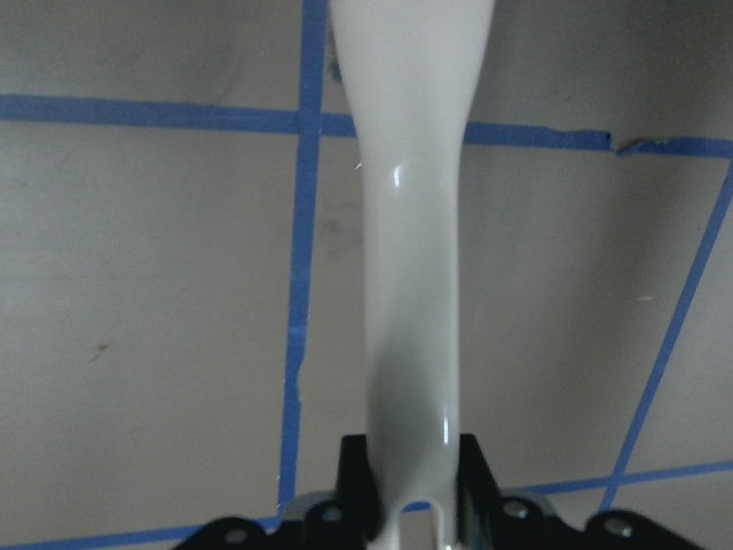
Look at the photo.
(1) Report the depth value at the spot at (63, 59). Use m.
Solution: 0.201
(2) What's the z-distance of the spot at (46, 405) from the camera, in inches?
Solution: 10.3
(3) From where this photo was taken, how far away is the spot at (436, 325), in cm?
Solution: 12.9
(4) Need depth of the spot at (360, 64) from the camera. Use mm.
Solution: 123
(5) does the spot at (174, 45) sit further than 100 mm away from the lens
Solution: Yes.
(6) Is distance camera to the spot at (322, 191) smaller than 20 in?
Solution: Yes.
